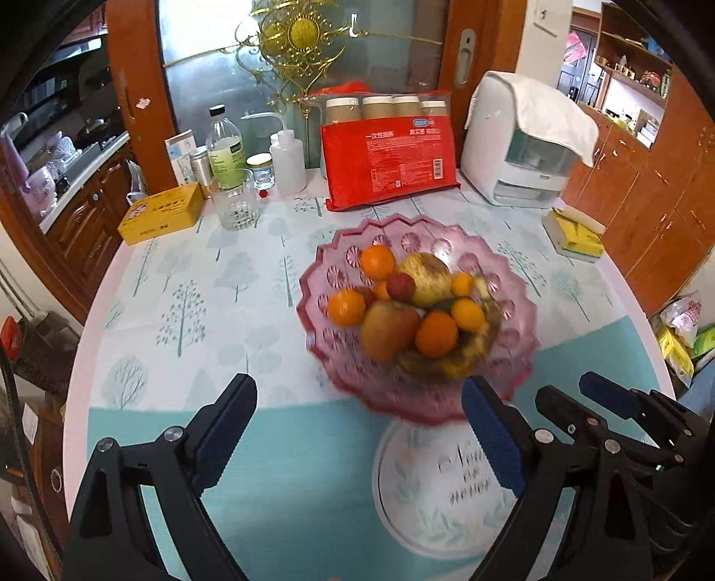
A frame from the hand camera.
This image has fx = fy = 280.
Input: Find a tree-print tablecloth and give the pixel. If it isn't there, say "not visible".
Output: x=201, y=291
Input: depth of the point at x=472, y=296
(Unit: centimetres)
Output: 34.0 centimetres
